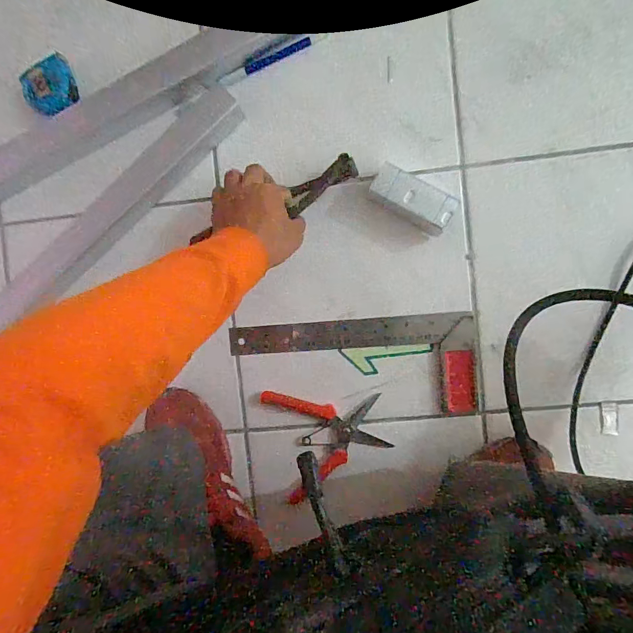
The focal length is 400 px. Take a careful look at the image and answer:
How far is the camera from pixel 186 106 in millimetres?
492

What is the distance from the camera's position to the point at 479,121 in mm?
482

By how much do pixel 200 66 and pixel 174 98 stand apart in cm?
4.9

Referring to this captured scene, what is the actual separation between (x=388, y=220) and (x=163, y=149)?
0.291m

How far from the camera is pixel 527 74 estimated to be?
1.564 feet

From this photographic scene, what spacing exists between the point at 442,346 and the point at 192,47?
0.463 metres

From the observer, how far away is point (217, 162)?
1.675 ft

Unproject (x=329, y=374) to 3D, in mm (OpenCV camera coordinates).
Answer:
(16, 73, 510)

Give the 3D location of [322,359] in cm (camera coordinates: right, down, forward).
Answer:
(0.8, 5.4, 51.2)

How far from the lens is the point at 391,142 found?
0.501 metres

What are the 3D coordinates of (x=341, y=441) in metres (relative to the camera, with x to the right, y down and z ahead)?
(0.031, 0.156, 0.500)

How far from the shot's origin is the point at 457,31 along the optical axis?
47.6cm

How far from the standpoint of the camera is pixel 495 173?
1.591 feet

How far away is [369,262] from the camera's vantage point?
0.495 metres

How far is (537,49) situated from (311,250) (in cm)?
35.6

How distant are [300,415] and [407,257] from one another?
23.9 cm

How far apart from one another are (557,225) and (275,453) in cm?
44.6

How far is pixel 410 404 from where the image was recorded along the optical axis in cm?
49.4
